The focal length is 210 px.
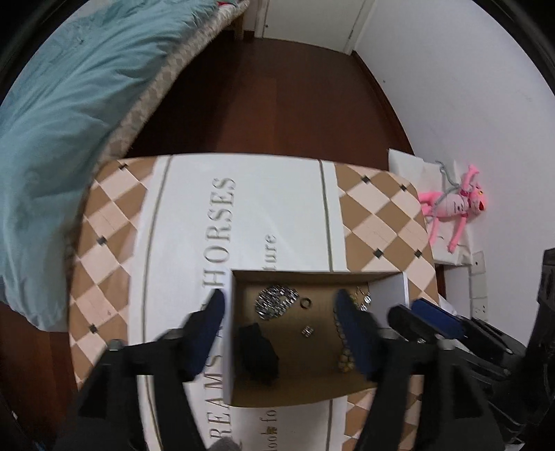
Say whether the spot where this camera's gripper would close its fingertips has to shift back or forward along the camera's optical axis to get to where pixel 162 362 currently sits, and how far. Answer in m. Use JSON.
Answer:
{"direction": "back", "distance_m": 0.071}

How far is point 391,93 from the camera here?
3.344 feet

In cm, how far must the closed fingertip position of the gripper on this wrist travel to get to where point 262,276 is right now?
6.8

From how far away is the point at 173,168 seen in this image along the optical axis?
26.4 centimetres

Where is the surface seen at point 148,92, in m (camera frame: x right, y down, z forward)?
(-0.294, -0.325, 0.331)

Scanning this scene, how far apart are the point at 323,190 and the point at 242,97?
985 mm

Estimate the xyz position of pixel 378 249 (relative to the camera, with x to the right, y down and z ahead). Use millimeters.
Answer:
(140, 19, 275)

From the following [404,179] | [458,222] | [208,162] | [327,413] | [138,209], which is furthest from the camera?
[458,222]

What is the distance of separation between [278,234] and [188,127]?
0.87 metres

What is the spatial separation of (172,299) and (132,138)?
343 mm

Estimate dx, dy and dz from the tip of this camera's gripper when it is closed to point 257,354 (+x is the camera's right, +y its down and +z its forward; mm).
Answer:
(-18, 67, 32)

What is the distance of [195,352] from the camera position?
74 millimetres

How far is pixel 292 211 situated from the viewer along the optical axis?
0.892ft

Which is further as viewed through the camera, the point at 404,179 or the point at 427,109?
the point at 427,109

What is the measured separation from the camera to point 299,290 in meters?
0.24

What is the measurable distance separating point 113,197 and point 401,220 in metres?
0.44

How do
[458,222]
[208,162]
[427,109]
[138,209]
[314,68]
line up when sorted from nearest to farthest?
[138,209] < [208,162] < [458,222] < [427,109] < [314,68]

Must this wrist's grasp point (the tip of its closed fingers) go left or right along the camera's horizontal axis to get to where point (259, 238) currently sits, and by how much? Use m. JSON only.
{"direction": "left", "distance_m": 0.023}

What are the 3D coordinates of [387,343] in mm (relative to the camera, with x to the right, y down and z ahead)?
(45, 44, 71)

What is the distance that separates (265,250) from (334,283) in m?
0.09

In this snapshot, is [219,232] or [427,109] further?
[427,109]

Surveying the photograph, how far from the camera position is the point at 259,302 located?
22.5 centimetres

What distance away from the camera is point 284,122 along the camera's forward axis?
932 mm

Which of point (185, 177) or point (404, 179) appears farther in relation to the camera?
point (404, 179)

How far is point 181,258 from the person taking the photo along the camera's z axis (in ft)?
0.75

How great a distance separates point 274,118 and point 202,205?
0.86 meters

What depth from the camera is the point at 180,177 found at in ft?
0.86
